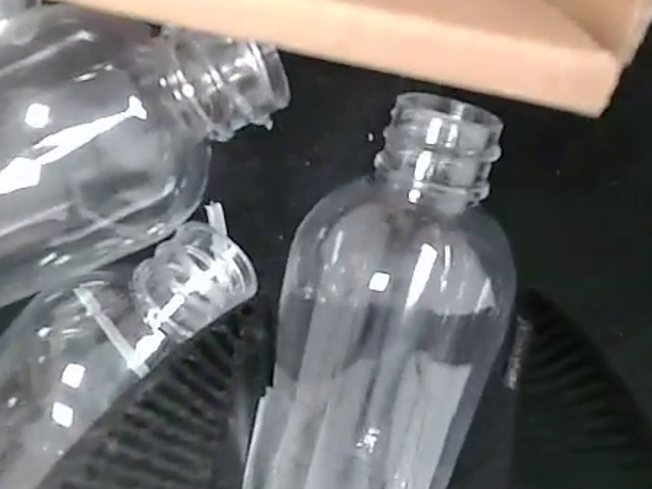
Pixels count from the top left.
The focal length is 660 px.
Find the distance between pixel (85, 242) and the camera. Use centimetres. Leave out the unit.

12.3

What's the depth of the box @ (332, 16) in this frame? Use centimetres. Leave out the unit.

6.7

How far from pixel (56, 355) is the box @ (332, 16)? Use centimetres. Leave out the unit.

9.1

